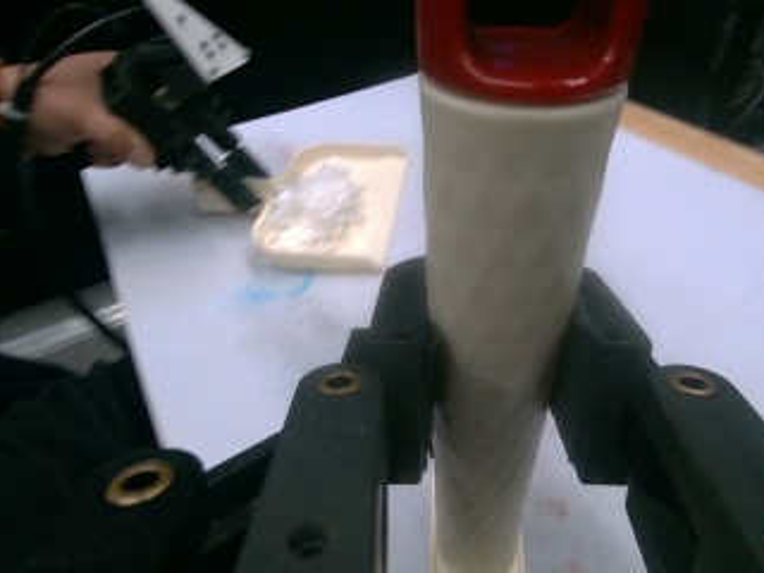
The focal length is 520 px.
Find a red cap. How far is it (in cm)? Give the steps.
Pixel: (559, 65)
Opposite edges: (419, 52), (633, 52)
Size in pixels = 633 − 419 = 214 px
Physical size ≈ 2.5 cm
Depth = focal length × physical size / size in pixels = 520 × 2.5 / 214 = 6.1 cm
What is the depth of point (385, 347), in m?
0.076
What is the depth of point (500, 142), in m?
0.063
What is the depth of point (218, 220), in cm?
44.8
